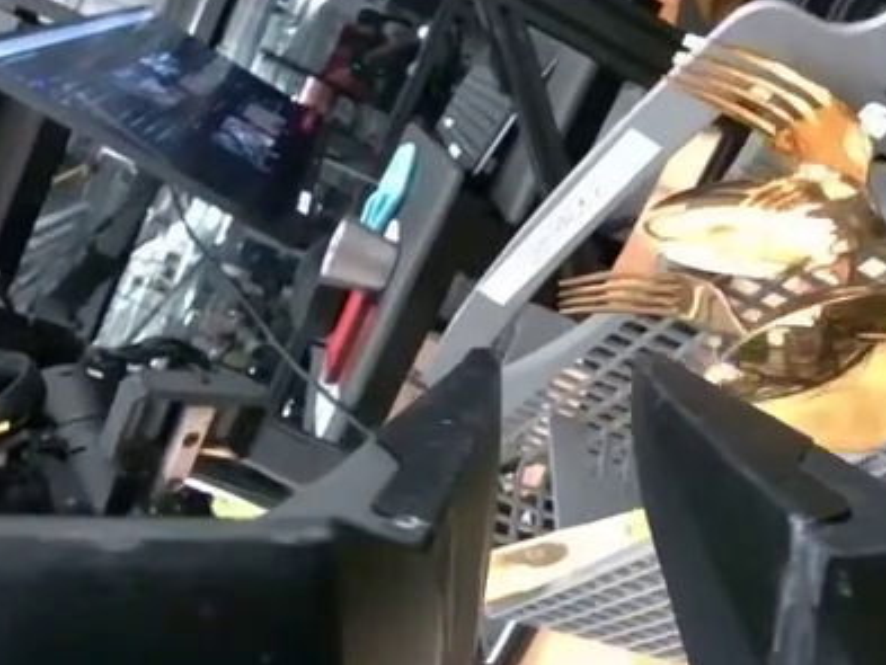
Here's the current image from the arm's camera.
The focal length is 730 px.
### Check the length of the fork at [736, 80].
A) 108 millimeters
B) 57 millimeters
B) 57 millimeters

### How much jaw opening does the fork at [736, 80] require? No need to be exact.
18 millimeters.

